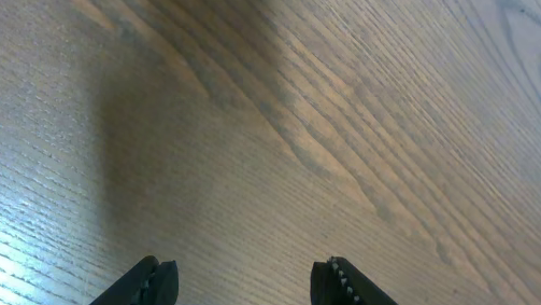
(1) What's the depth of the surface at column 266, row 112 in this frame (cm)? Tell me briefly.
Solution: Looks like 23.0 centimeters.
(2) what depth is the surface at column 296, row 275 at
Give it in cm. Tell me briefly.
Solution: Looks like 24.6 centimeters.
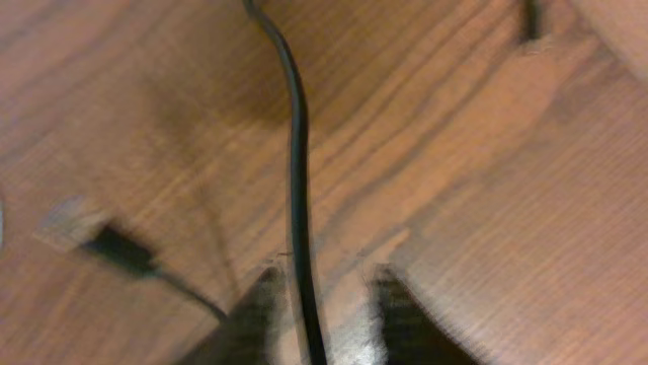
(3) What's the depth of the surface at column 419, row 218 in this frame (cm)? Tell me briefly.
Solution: Looks like 18.9 centimeters.
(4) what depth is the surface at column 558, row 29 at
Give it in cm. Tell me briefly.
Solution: Looks like 18.9 centimeters.
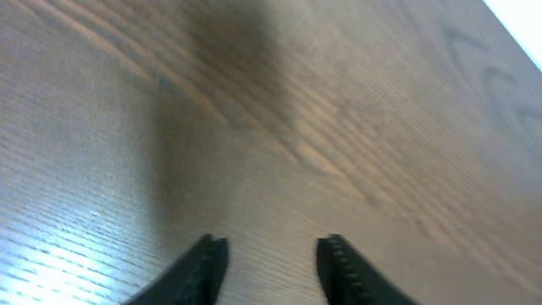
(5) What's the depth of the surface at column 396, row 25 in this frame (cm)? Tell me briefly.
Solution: Looks like 31.4 centimeters.
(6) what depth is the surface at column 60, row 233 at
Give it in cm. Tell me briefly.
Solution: Looks like 17.4 centimeters.
